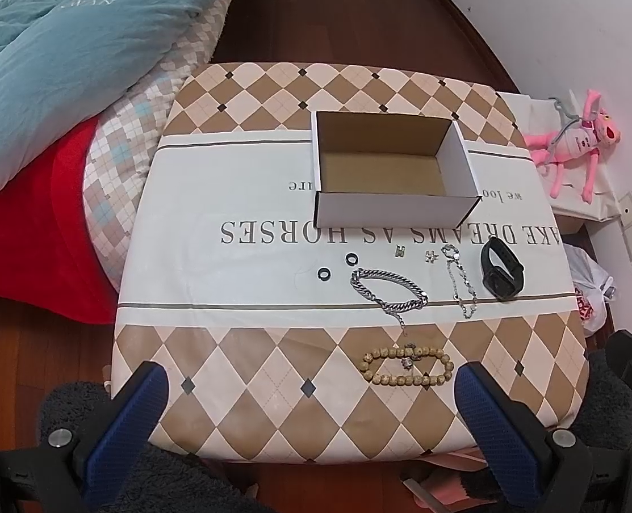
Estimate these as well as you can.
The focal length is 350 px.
Query: Range to the empty white cardboard box at pixel [392, 172]? (Unit: inches)
Result: Close to 17.2 inches.
Query: Checking: how far is the cloth-covered table at pixel [250, 229] from my camera right now? (Unit: inches)
Result: About 15.5 inches from the camera.
Query: How far is the cloth-covered table at pixel [250, 229] located from the empty white cardboard box at pixel [392, 172]? (Unit: inches)
Result: About 7.7 inches apart.
Query: Estimate depth: point [296, 306]. (Unit: inches)
Result: That's 14.1 inches.
Query: With point [427, 87] as zero, what's the depth of point [295, 28]? (Unit: inches)
Result: by 32.3 inches
Query: How far apart are point [271, 76] and point [570, 183] in real space, point to point? (Unit: inches)
Result: Estimated: 33.9 inches.
Query: Of point [271, 76] and point [393, 3], is the latter farther from the camera?
Result: yep
